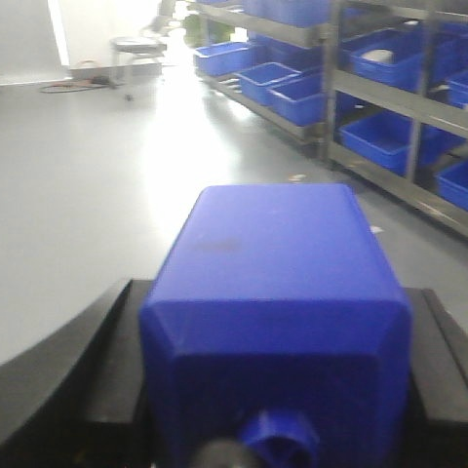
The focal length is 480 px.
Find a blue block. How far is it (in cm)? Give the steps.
Pixel: (276, 309)
Endpoints: (140, 326), (409, 326)
Size in pixels = 409 − 140 = 269 px
True size ≈ 4.2 cm
Depth = focal length × true size ÷ size in pixels = 480 × 4.2 ÷ 269 = 7.5 cm
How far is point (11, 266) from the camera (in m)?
1.942
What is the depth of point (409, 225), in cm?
207.6
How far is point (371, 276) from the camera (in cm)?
8.2
